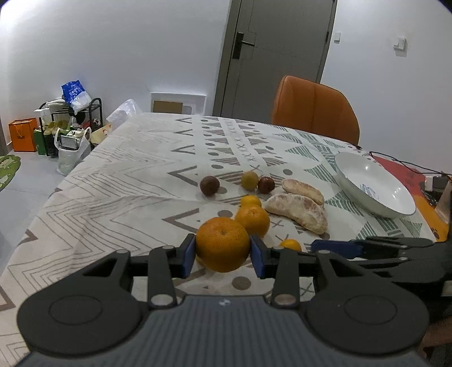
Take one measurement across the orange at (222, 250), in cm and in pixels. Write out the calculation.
Physical size ≈ 3.8 cm
Endpoints: (222, 217), (222, 272)
Size in pixels = 272 − 217 = 55 px
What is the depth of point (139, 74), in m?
1.44
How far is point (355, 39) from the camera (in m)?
1.03
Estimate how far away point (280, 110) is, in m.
0.72
